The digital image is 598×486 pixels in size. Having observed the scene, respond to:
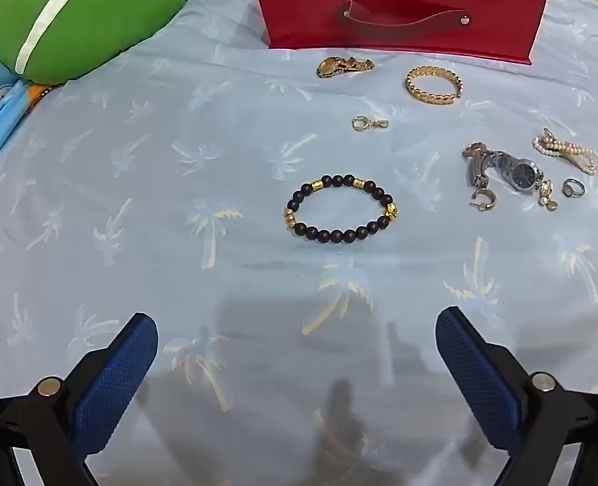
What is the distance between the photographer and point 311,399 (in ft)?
0.562

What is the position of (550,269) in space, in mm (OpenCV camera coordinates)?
(169, 22, 185)

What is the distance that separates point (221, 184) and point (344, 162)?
96mm

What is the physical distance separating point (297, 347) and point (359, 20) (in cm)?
31.2

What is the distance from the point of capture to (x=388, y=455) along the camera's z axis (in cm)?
15.0

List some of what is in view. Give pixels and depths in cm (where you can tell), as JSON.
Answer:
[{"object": "pearl bracelet", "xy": [569, 152]}, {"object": "black-and-gold beaded bracelet", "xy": [341, 208]}, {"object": "green cushion", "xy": [83, 2], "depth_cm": 35.2}, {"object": "gold watch", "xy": [344, 67], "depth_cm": 31.5}, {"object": "gold cuff bangle", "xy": [434, 85]}, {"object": "pale blue sheet", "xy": [127, 196], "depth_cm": 26.3}]

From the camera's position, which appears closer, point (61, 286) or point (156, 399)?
point (156, 399)

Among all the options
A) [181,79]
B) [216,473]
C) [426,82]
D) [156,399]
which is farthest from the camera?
[181,79]

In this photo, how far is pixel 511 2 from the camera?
240mm

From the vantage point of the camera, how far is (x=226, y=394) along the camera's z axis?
17.7 cm

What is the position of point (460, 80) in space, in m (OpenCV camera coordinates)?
(0.167, -0.162, 0.292)

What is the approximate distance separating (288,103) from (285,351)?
218mm

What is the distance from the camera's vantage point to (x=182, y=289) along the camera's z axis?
0.700 feet

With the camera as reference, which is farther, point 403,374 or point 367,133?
point 367,133

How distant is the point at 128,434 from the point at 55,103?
0.471 m

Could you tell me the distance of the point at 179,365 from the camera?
0.188 metres

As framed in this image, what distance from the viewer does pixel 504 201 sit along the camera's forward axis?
0.712 ft

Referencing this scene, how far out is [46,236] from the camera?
0.831ft
